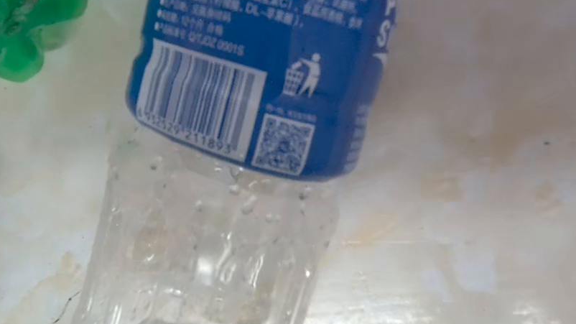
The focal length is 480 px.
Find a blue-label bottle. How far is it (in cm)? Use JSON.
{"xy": [243, 113], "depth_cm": 10.2}
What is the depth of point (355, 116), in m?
0.111
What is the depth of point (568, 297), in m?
0.151
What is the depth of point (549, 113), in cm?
14.9
